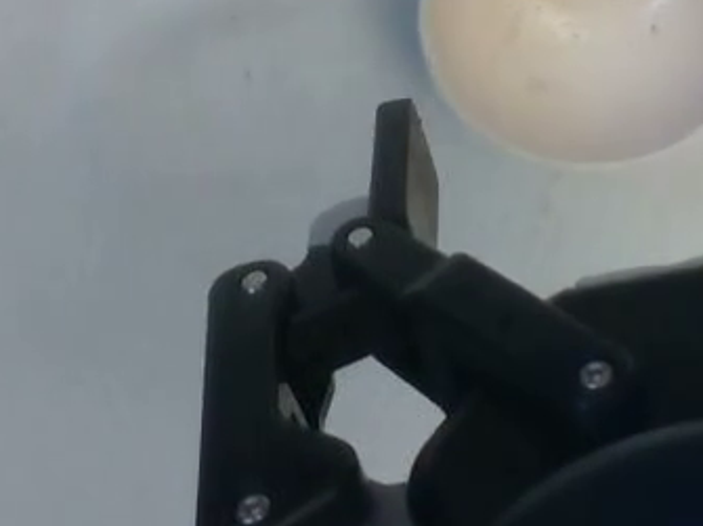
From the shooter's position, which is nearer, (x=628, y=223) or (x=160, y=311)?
(x=628, y=223)

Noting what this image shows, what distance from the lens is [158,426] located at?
0.631 meters

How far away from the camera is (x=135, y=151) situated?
53.5 centimetres

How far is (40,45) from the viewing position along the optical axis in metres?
0.509

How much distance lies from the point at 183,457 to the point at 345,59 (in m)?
0.241

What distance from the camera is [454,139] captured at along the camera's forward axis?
0.516 meters

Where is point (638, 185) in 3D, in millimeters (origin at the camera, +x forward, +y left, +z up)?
(521, -119, 32)

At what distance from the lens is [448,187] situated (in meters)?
0.531

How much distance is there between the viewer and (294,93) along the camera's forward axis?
51.0 centimetres

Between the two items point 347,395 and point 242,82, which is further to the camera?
point 347,395

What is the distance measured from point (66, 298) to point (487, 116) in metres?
0.230

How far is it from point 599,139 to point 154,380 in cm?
25.9

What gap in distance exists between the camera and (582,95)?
1.545 ft

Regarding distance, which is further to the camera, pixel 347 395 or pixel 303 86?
pixel 347 395

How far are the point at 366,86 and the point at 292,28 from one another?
0.037 m

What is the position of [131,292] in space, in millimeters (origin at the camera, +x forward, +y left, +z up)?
(581, 97, -13)

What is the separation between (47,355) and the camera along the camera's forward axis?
1.997 feet

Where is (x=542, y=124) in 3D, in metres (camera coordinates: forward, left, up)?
(0.463, -0.070, 0.051)

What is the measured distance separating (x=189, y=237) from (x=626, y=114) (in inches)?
7.90

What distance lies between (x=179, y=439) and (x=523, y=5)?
28.8 centimetres

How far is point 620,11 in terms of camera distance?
46.8cm
